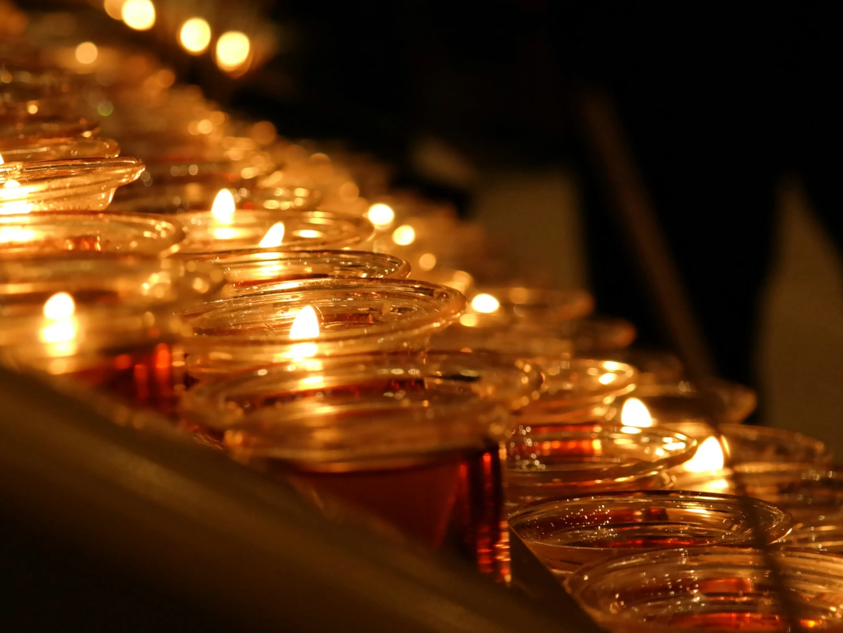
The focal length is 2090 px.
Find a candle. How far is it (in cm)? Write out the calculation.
Position in the image: (380, 436)
Endpoints: (187, 394), (497, 465)
Apparent size = √((497 − 187)² + (465 − 394)²) = 318 px
Actual size ≈ 6.3 cm
Distance from the camera = focal length × actual size / apparent size = 2090 × 6.3 / 318 = 41.4 cm
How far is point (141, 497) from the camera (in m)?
0.320
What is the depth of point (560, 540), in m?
0.463
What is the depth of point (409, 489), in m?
0.406
